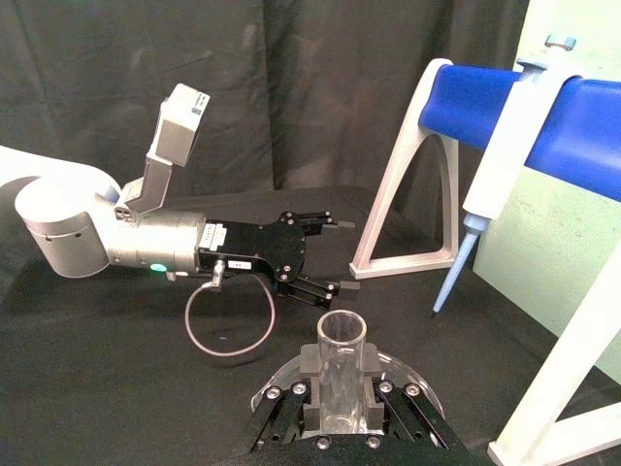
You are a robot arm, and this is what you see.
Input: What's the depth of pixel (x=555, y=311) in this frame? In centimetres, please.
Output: 77.1 cm.
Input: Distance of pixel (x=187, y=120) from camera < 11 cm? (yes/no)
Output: No.
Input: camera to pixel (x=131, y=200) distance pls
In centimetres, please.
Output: 30.6 cm.
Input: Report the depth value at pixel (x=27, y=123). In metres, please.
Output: 0.640 m.
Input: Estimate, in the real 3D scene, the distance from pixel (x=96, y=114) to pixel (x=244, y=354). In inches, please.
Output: 20.5 in.
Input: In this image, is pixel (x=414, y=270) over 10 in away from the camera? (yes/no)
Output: Yes.
